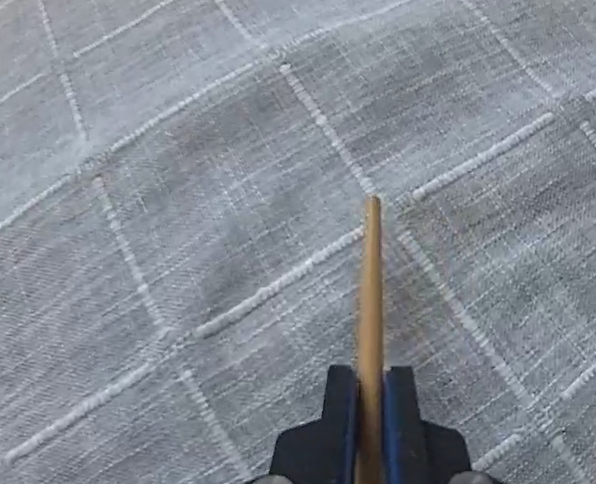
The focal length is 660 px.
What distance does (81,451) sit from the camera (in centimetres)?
13.5

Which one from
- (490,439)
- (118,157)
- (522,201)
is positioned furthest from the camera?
(118,157)

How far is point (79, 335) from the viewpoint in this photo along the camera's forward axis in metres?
0.149

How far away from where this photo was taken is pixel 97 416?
13.9 cm

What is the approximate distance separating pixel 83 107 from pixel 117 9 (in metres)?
0.057

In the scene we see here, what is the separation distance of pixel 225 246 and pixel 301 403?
1.95 inches

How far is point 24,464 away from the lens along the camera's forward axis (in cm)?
13.5

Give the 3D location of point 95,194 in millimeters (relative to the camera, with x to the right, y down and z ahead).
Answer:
(-66, -15, 169)

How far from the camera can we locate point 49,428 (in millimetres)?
139

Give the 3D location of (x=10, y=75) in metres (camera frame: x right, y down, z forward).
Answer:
(-0.127, -0.071, 0.206)

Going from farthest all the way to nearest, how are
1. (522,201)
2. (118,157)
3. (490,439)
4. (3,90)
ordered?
1. (3,90)
2. (118,157)
3. (522,201)
4. (490,439)

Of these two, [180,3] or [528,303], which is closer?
[528,303]

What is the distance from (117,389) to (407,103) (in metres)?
0.123

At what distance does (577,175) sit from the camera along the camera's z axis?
153 mm

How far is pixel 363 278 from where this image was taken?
13.7cm

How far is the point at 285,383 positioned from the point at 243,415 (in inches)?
0.54

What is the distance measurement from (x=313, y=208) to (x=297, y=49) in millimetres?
63

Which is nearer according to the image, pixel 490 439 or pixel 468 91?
pixel 490 439

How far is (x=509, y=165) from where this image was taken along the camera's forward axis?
156 millimetres

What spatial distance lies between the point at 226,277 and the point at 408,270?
5.0 centimetres

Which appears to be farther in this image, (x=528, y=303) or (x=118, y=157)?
(x=118, y=157)

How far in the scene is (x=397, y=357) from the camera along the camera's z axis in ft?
0.451

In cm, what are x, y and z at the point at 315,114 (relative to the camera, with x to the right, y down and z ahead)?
(0.5, -4.0, 17.0)
